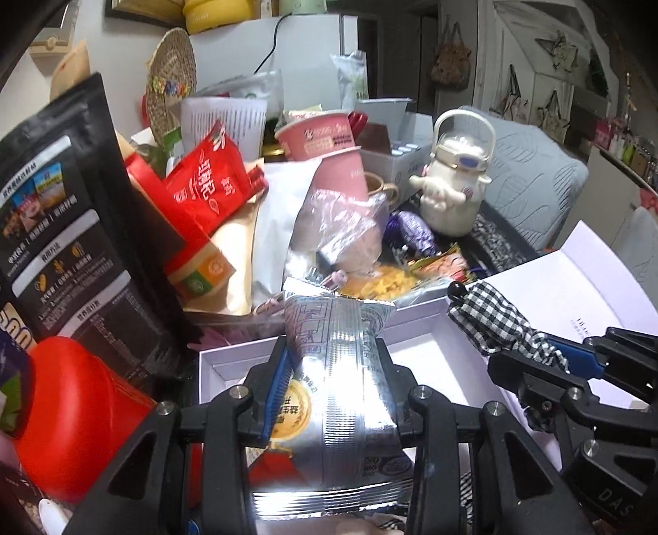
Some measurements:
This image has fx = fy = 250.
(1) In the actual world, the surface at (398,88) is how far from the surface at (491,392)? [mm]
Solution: 3483
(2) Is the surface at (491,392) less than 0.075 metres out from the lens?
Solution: No.
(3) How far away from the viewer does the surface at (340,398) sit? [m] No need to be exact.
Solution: 0.08
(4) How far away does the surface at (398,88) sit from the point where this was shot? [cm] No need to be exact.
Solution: 245
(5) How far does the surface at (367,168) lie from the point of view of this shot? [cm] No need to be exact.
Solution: 37
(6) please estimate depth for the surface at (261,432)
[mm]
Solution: 66
